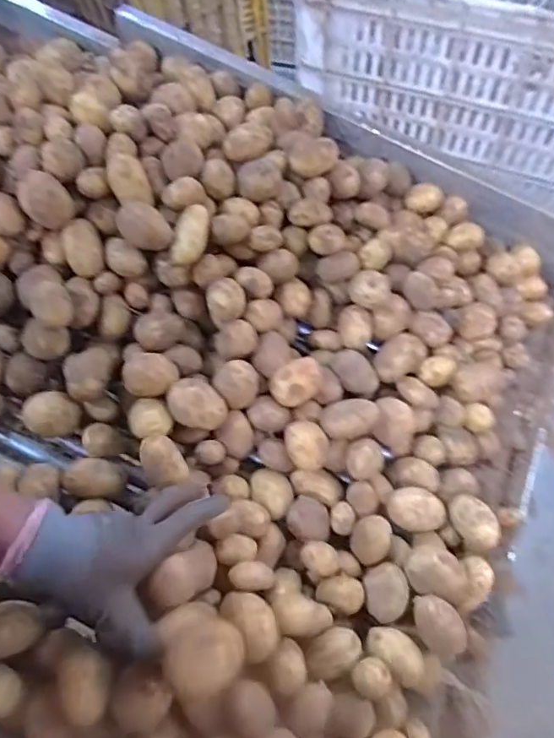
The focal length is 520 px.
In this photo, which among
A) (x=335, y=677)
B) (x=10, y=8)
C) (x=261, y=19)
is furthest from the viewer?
(x=261, y=19)

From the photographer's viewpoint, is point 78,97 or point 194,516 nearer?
point 194,516

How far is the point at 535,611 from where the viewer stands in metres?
0.602

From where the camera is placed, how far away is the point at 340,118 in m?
0.697

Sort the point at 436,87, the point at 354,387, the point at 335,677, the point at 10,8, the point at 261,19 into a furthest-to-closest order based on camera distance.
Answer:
the point at 261,19
the point at 10,8
the point at 436,87
the point at 354,387
the point at 335,677

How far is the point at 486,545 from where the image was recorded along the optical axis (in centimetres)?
52.5

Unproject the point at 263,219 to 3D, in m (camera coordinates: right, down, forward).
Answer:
(-0.015, -0.173, 0.604)

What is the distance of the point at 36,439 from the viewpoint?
55.7 centimetres

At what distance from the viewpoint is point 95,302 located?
1.867ft

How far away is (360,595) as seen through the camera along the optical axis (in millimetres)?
466

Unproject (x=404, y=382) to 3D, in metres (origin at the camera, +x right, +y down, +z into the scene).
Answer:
(0.150, 0.016, 0.602)

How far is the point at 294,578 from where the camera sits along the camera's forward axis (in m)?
0.483

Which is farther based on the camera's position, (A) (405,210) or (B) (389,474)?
(A) (405,210)

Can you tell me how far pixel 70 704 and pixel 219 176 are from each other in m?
0.507

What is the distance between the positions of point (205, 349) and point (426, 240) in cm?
30.8

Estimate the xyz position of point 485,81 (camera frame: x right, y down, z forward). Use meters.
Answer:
(0.253, -0.349, 0.628)

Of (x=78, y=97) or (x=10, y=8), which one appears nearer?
(x=78, y=97)

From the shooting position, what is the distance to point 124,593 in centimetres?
40.1

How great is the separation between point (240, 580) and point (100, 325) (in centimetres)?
30.8

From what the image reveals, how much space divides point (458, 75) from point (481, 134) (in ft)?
0.267

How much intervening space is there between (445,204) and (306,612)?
528 millimetres

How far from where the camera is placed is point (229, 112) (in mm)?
677

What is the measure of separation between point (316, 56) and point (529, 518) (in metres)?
0.651
